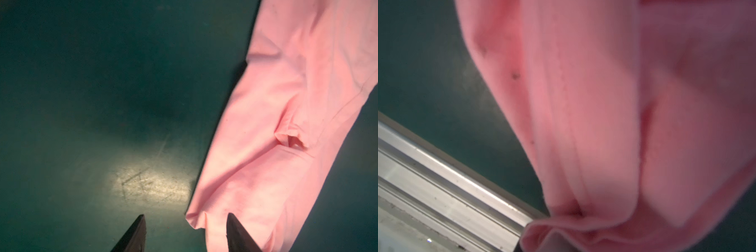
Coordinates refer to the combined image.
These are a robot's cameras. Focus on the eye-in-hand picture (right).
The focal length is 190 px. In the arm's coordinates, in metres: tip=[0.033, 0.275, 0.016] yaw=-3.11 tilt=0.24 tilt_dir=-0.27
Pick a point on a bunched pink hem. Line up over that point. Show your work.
Bunched pink hem: at (587, 231)
Going straight down, the gripper lands at: (552, 224)
Gap right in the picture ≈ 0.019 m
Gap up in the picture ≈ 0.016 m (measured parallel to the ground, though from here the point appears below the landing spot)
Picture right, in the arm's axes = (cos(yaw), sin(yaw)) = (cos(-3.11), sin(-3.11)) = (-1.000, -0.032)
Picture up, in the arm's axes = (-sin(yaw), cos(yaw)) = (0.032, -1.000)
Move = gap right · picture right + gap up · picture up = 0.019 · (-1.000, -0.032) + 0.016 · (0.032, -1.000) = (-0.018, -0.017) m
New position = tip + move = (0.033, 0.275) + (-0.018, -0.017) = (0.015, 0.258) m
Length of the move = √((-0.018)² + (-0.017)²) = 0.025 m
Lined up to begin with (within 0.02 m)? 0.025 ≥ 0.02, so no
